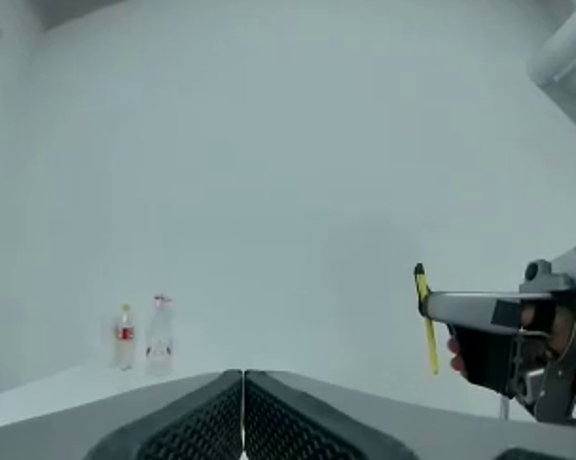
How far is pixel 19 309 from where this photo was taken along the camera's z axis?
98.3 centimetres

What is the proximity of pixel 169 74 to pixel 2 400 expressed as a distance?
1401 millimetres

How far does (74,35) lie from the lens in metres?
1.247

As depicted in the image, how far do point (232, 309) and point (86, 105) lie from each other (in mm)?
1236

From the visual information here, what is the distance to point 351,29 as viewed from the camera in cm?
116.0

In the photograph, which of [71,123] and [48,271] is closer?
[48,271]

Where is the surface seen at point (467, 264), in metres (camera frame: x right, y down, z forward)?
(0.657, 0.122, 0.985)

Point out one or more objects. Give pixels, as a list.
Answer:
- yellow knife (432, 347)

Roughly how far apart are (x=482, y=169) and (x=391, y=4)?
35.53 inches

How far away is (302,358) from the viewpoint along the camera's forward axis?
3.116 feet

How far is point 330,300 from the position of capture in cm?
97.8

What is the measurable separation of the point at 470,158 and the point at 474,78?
407mm

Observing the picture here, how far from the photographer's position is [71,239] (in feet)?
3.390

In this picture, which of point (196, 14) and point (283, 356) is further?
point (196, 14)

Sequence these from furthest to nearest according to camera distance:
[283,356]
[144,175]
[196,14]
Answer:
[196,14] > [144,175] > [283,356]

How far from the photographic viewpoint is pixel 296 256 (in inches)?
39.51

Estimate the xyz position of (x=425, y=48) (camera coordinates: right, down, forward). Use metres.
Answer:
(0.642, -0.811, 1.136)

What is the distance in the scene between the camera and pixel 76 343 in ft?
3.140
